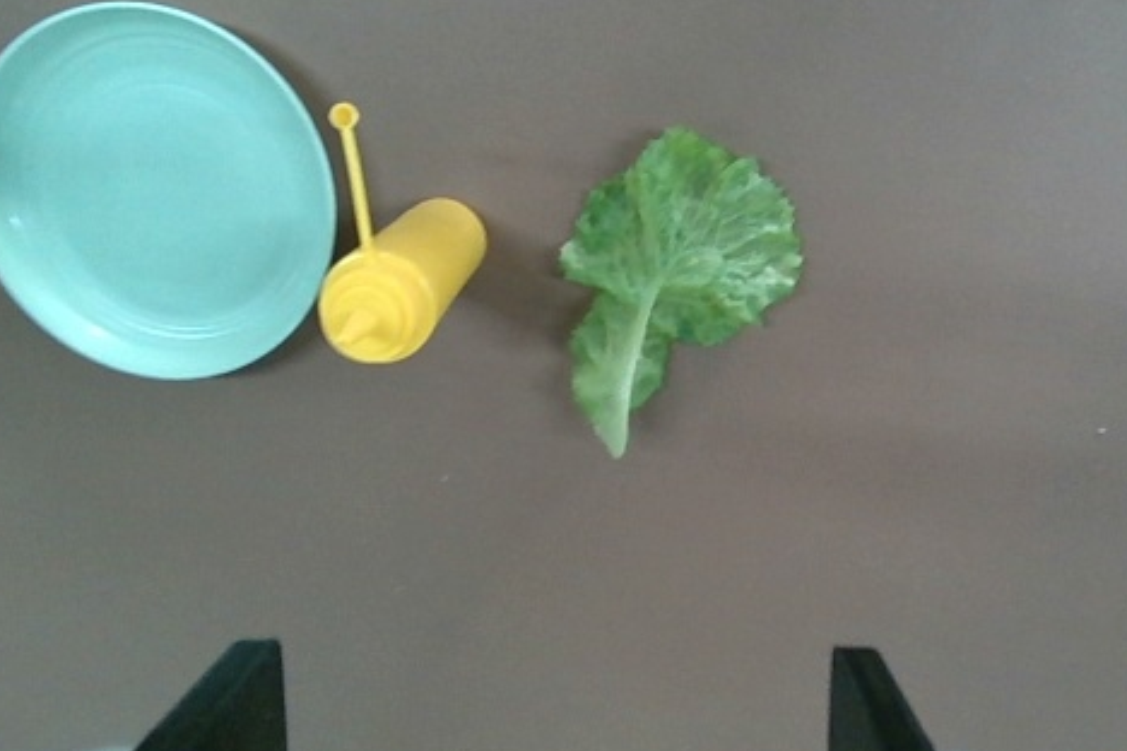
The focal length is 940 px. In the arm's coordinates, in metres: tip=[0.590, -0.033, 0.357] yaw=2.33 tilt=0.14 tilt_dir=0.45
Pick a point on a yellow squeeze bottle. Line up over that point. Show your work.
Yellow squeeze bottle: at (393, 287)
Where the gripper would land: (627, 280)
Error right in the image ≈ -0.089 m
Error up in the image ≈ 0.024 m
Image right, in the arm's axes = (cos(yaw), sin(yaw)) = (cos(2.33), sin(2.33)) = (-0.688, 0.725)
Image up, in the arm's axes = (-sin(yaw), cos(yaw)) = (-0.725, -0.688)
Move = error right × image right + error up × image up = -0.089 × (-0.688, 0.725) + 0.024 × (-0.725, -0.688) = (0.044, -0.081) m
Goal = tip + move = (0.590, -0.033) + (0.044, -0.081) = (0.634, -0.114) m
Length of the move = √(0.044² + (-0.081)²) = 0.092 m
Lined up to begin with (within 0.02 m)? 0.092 ≥ 0.02, so no
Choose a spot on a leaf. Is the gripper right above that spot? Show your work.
Leaf: at (687, 246)
Where the gripper would land: (627, 280)
Error right in the image ≈ 0.031 m
Error up in the image ≈ 0.017 m
Image right, in the arm's axes = (cos(yaw), sin(yaw)) = (cos(2.33), sin(2.33)) = (-0.688, 0.725)
Image up, in the arm's axes = (-sin(yaw), cos(yaw)) = (-0.725, -0.688)
Move = error right × image right + error up × image up = 0.031 × (-0.688, 0.725) + 0.017 × (-0.725, -0.688) = (-0.034, 0.011) m
Goal = tip + move = (0.590, -0.033) + (-0.034, 0.011) = (0.556, -0.022) m
Length of the move = √((-0.034)² + 0.011²) = 0.036 m
Lined up (within 0.02 m)? 0.036 ≥ 0.02, so no
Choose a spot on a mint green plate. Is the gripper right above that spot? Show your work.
Mint green plate: at (148, 179)
Where the gripper would land: (627, 280)
Error right in the image ≈ -0.262 m
Error up in the image ≈ 0.055 m
Image right, in the arm's axes = (cos(yaw), sin(yaw)) = (cos(2.33), sin(2.33)) = (-0.688, 0.725)
Image up, in the arm's axes = (-sin(yaw), cos(yaw)) = (-0.725, -0.688)
Move = error right × image right + error up × image up = -0.262 × (-0.688, 0.725) + 0.055 × (-0.725, -0.688) = (0.140, -0.228) m
Goal = tip + move = (0.590, -0.033) + (0.140, -0.228) = (0.730, -0.261) m
Length of the move = √(0.140² + (-0.228)²) = 0.268 m
Lined up (within 0.02 m)? 0.268 ≥ 0.02, so no
